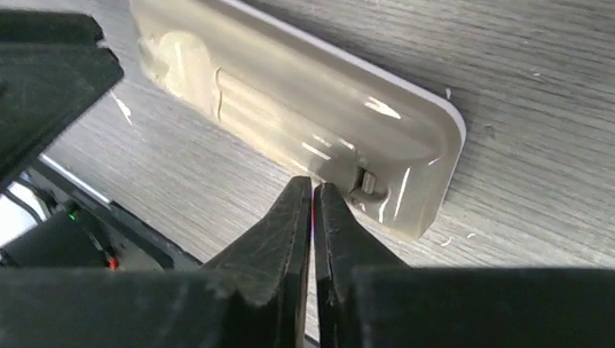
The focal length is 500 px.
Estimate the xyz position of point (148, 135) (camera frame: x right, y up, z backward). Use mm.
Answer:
(-87, 21, -273)

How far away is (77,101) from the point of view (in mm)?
169

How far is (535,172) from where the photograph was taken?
0.429 ft

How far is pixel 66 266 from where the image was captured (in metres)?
0.37

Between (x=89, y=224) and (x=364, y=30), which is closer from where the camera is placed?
(x=364, y=30)

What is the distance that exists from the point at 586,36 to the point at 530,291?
92mm

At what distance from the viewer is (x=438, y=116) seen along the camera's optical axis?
125mm

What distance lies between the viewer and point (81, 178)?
0.39 metres

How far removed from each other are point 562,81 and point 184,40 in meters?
0.12

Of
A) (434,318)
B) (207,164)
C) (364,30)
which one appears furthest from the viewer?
(207,164)

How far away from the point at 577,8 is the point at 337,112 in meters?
0.06

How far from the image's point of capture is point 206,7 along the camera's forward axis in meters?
0.16

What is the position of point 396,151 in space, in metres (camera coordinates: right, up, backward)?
(0.024, 0.006, -0.132)

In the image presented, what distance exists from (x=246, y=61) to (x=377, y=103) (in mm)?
46

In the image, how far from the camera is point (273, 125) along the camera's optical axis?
15.7 cm

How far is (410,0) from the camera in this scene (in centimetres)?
12.7

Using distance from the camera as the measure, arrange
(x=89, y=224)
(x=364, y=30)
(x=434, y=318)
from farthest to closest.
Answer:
1. (x=89, y=224)
2. (x=364, y=30)
3. (x=434, y=318)

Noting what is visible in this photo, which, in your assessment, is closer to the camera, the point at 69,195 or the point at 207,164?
the point at 207,164

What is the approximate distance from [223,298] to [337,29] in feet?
0.40

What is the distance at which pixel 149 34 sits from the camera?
178 mm

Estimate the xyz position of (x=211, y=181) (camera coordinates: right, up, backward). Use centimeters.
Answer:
(-4.8, -0.3, -25.3)

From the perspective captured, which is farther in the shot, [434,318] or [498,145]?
[498,145]

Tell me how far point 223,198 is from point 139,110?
0.218 feet
